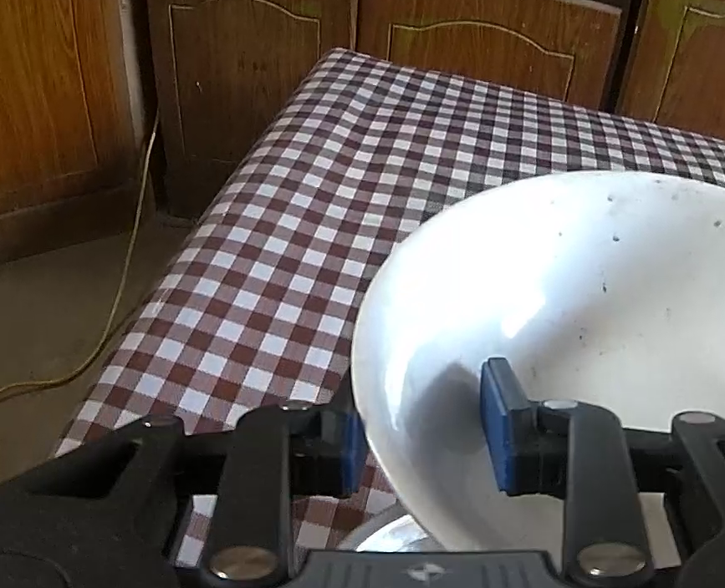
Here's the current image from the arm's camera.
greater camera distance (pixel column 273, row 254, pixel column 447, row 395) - pixel column 273, row 254
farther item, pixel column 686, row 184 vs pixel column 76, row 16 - pixel column 76, row 16
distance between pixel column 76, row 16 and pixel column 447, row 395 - 38.4 inches
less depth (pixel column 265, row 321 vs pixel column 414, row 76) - pixel column 265, row 321
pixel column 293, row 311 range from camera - 16.9 inches
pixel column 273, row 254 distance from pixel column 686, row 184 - 13.2 inches
